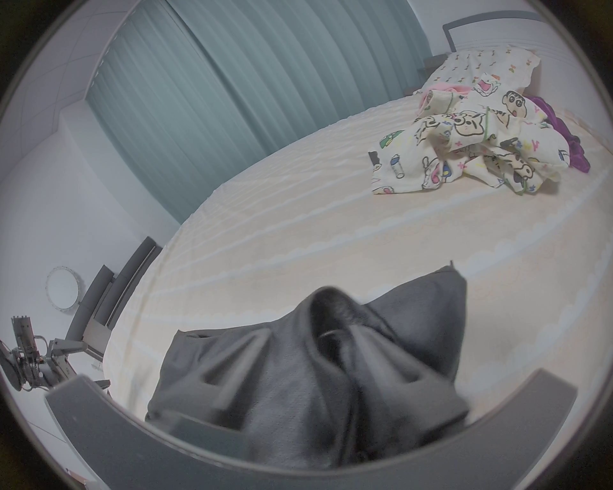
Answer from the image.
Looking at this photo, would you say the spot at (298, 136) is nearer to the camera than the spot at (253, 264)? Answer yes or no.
No.

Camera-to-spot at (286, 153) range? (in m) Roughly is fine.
0.76m.

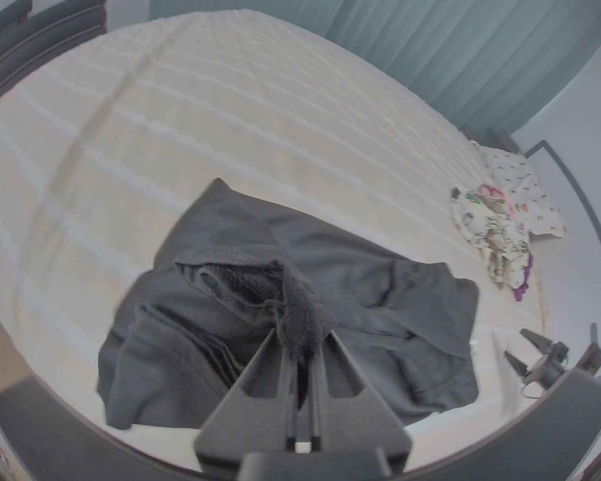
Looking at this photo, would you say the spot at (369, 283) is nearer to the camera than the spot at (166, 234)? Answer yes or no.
No.

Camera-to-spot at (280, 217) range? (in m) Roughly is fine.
0.19m.

